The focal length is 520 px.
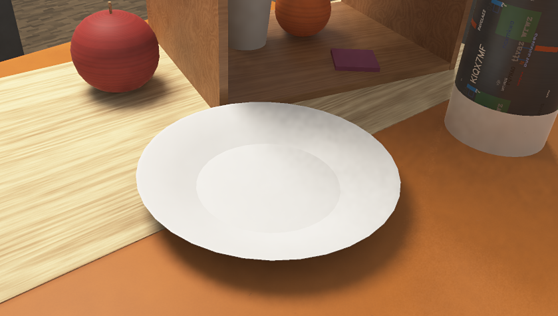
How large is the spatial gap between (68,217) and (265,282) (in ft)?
0.463

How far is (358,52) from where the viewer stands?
1.859ft

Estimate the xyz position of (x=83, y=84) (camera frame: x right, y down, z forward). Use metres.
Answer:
(-0.188, -0.071, 0.500)

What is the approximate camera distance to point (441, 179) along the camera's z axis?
40.6 centimetres

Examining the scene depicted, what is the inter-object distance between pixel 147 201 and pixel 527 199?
27.7cm

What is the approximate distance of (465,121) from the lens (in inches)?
17.44

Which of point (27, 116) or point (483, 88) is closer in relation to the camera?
point (483, 88)

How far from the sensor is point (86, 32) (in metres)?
0.445

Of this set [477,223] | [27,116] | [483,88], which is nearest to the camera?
[477,223]

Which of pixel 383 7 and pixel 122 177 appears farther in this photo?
pixel 383 7

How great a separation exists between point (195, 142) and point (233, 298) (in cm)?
14.7

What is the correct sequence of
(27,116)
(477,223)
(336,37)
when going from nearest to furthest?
(477,223), (27,116), (336,37)

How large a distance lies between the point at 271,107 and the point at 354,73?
0.130 meters

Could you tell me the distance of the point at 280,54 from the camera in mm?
563

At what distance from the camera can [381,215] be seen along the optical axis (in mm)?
334

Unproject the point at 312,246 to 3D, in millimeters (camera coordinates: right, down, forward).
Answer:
(20, 53, 312)

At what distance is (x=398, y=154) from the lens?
43.2 centimetres

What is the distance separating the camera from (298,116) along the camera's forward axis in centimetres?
43.9

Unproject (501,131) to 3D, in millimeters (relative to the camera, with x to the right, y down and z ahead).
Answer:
(183, -22, 426)

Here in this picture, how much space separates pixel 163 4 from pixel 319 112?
8.55 inches

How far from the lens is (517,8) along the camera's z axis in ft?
1.234

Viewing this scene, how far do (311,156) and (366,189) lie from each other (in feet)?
0.202

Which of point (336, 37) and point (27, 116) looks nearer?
point (27, 116)
